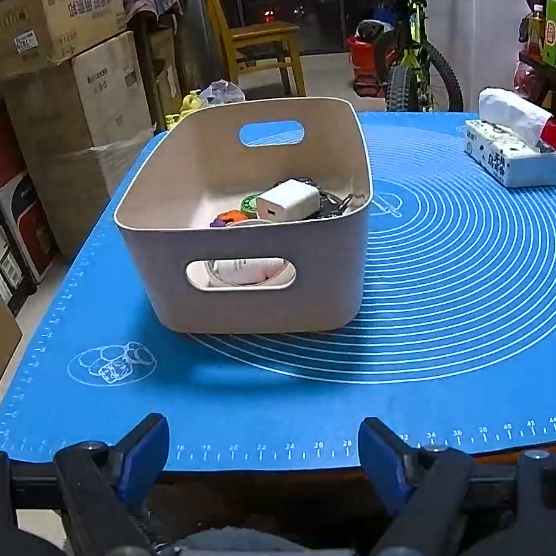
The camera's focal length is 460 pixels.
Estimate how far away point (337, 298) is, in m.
0.350
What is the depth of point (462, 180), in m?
0.558
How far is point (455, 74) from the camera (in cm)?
158.8
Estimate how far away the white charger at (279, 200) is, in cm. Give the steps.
Real size ≈ 6.7 cm
Edge pixels: (255, 202), (320, 197)
Size in the image = sqrt((320 - 255)^2 + (202 - 197)^2) = 65 px
Distance = focal length * real size / size in the image = 460 * 6.7 / 65 = 47.4 cm
